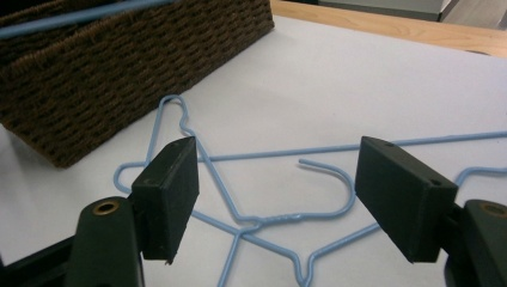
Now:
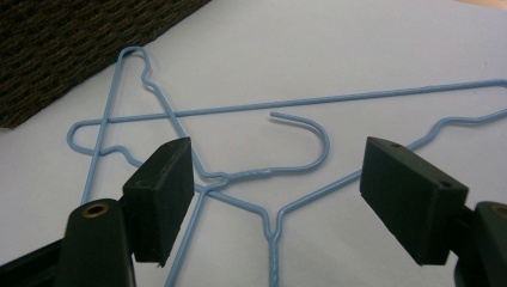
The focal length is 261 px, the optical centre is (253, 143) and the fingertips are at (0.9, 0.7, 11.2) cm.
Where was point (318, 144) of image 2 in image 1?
[345, 191]
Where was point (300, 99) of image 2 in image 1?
[327, 147]
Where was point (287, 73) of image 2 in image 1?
[314, 121]
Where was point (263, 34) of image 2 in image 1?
[290, 83]
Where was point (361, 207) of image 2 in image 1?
[390, 255]
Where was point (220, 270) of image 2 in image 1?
out of view
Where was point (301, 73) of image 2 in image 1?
[327, 121]
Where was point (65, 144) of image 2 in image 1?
[111, 183]
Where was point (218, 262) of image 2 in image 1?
out of view
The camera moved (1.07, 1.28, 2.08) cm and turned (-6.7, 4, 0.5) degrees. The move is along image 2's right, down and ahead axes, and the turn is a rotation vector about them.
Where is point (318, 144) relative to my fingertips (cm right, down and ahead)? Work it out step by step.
Same point in image 1: (345, 191)
Lens distortion: small
Without the rotation = (345, 191) rotated by (6.7, -4, -0.5) degrees = (324, 159)
Shift in y = 159 - 144 = 15 px
Pixels from centre = 159 - 143 = 16 px
Depth = (focal length × move down - pixels from centre × move ahead) / shift = (261 × 1.28 - 16 × 2.08) / 15 = (334.08 - 33.28) / 15 = 300.8 / 15 = 20.1 cm
Right of the camera = (x - centre x) × depth / focal length = (318 - 253) × 20.1 / 261 = 5.0 cm
Down from the camera = (y - centre y) × depth / focal length = (144 - 143) × 20.1 / 261 = 0.1 cm
Offset = (right, down, depth) - fingertips = (5.0, 0.1, 20.1) - (0.9, 0.7, 11.2) = (4.1, -0.6, 8.9) cm
Between the fingers? no
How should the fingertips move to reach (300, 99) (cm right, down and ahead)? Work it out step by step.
Same point in image 1: (327, 147)
Lens distortion: small
Without the rotation = (327, 147) rotated by (6.7, -4, -0.5) degrees = (308, 116)
Shift in y = 116 - 99 = 17 px
Pixels from centre = 116 - 143 = -27 px
Depth = (focal length × move down - pixels from centre × move ahead) / shift = (261 × 1.28 - (-27) × 2.08) / 17 = (334.08 - (-56.16)) / 17 = 390.24 / 17 = 23.0 cm
Right of the camera = (x - centre x) × depth / focal length = (300 - 253) × 23.0 / 261 = 4.1 cm
Down from the camera = (y - centre y) × depth / focal length = (99 - 143) × 23.0 / 261 = -3.9 cm
Offset = (right, down, depth) - fingertips = (4.1, -3.9, 23.0) - (0.9, 0.7, 11.2) = (3.2, -4.6, 11.8) cm
Between the fingers? no
